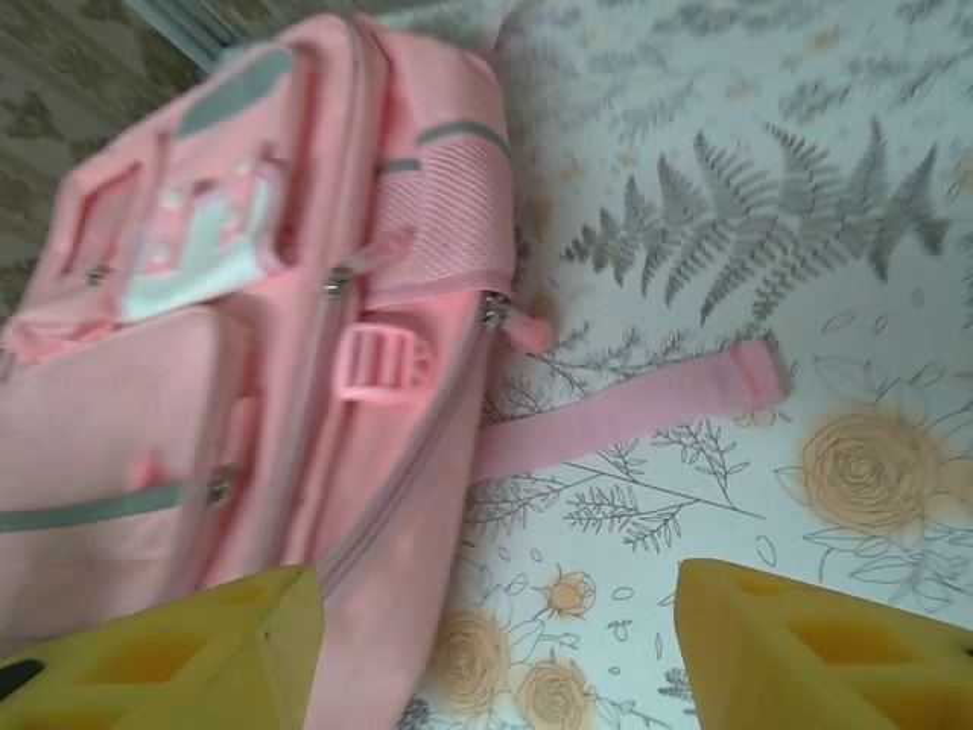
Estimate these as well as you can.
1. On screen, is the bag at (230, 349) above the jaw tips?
Yes.
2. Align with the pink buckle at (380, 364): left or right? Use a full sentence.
The side of the gripper that the pink buckle at (380, 364) is on is the left.
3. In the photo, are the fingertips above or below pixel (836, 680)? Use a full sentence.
In the photo, the fingertips are above pixel (836, 680).
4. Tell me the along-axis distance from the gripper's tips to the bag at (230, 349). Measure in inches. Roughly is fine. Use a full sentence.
In the gripper's forward direction, the gap from the tips to the bag at (230, 349) measures 6in.
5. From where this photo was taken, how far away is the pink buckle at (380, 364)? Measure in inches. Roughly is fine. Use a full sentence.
The pink buckle at (380, 364) appears at a camera distance of 10in.
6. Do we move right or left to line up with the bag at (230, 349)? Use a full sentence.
Relative to the gripper, the bag at (230, 349) is on the left.
